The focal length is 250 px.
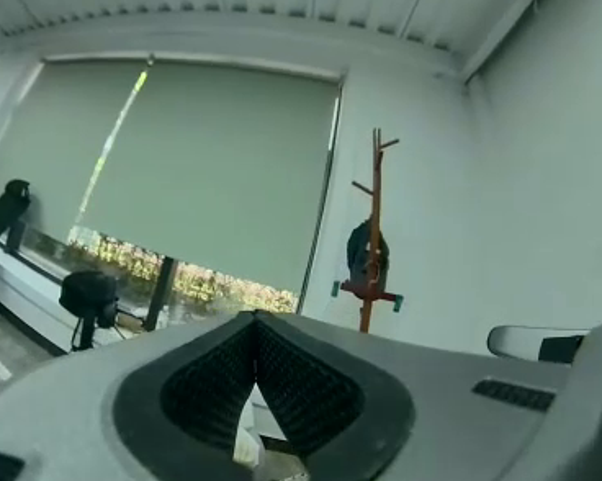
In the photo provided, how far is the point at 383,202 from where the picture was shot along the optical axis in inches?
58.24

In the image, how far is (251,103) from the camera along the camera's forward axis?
1.636 meters

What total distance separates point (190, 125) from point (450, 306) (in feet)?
6.945

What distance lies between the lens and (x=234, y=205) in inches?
61.20

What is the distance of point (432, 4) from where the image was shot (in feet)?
3.906

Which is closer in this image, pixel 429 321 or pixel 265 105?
pixel 429 321

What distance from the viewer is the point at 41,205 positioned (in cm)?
134.4

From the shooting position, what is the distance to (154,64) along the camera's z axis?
1578 mm

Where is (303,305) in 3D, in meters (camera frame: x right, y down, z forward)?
(0.021, 0.404, 1.583)

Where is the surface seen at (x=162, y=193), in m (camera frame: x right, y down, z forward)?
(-0.940, -0.298, 1.499)

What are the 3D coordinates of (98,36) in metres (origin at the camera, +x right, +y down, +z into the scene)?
(-1.859, -1.894, 1.334)

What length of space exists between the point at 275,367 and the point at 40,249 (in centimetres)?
256.9

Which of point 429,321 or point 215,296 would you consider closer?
point 429,321

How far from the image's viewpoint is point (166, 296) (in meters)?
1.499

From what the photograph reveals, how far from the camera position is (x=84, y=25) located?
1.260 metres

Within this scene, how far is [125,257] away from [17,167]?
1561 millimetres

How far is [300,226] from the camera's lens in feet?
5.252

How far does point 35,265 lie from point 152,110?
1682mm

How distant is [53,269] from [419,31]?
3.517 metres

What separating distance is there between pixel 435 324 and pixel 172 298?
1.653 metres
